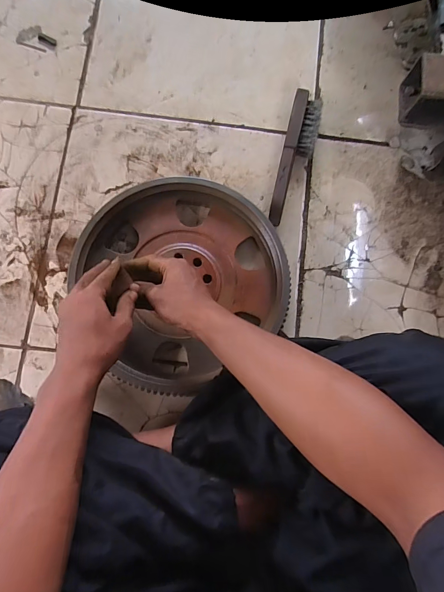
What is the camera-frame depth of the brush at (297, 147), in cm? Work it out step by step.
Opposite edges: (307, 90), (274, 227)
Physical size across the view ≈ 23.0 cm
Size in the image = √((307 - 274)² + (227 - 90)²) = 141 px
Focal length ≈ 350 px
Distance = focal length × physical size / size in the image = 350 × 23.0 / 141 = 57.1 cm
